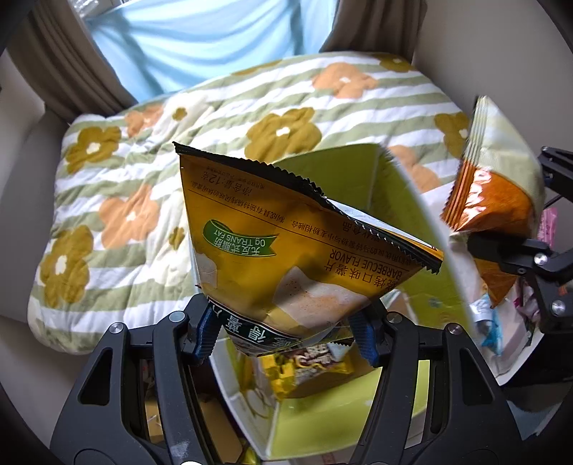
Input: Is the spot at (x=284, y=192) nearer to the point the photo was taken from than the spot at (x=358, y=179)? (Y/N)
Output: Y.
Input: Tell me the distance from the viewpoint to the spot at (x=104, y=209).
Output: About 55.7 centimeters.
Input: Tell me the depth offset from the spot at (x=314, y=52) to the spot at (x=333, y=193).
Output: About -73.4 centimeters.
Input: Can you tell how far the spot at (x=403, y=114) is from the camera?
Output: About 67.3 centimeters.
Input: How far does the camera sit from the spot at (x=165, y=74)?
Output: About 92.9 centimeters.
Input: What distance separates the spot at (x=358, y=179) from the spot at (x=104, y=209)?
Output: About 76.2 centimeters.
